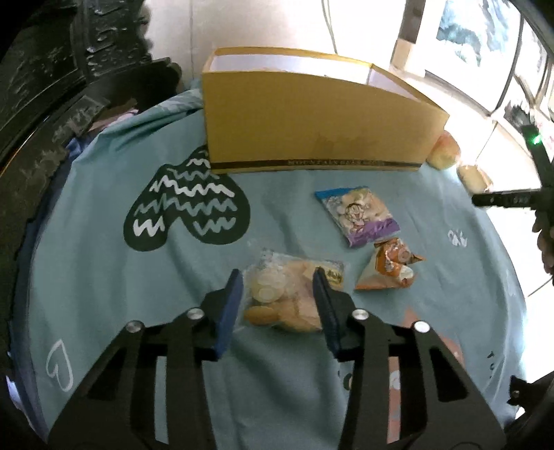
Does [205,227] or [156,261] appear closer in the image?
[156,261]

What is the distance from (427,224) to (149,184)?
0.350m

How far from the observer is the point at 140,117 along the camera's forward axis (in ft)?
0.829

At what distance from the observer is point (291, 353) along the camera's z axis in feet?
0.442

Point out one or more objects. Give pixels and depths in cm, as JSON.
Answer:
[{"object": "orange packet", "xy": [391, 268], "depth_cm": 15.8}, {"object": "teal cloth", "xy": [104, 277], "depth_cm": 14.7}, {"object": "red-yellow apple", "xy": [443, 152], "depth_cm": 27.7}, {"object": "open yellow cardboard box", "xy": [312, 121], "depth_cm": 20.1}, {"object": "blue-and-purple packet", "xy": [358, 216], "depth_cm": 21.0}]

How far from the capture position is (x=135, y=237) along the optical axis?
178mm

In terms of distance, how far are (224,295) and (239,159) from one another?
17.2cm

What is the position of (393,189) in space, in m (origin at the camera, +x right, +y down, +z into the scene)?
(0.159, -0.044, 0.258)

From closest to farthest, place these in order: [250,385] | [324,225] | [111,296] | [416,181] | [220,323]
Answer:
[220,323] < [250,385] < [111,296] < [324,225] < [416,181]

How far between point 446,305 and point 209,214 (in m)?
0.271

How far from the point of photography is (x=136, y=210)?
0.196 meters

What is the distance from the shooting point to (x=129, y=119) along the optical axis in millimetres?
241

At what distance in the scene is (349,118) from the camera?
20.2cm

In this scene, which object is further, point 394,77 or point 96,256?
point 394,77

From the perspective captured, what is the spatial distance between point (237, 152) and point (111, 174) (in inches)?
7.23

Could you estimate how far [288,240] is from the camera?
0.640 feet

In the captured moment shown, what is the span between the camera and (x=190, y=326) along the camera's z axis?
0.068 m

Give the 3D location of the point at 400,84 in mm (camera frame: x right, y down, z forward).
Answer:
(223, -247, 277)
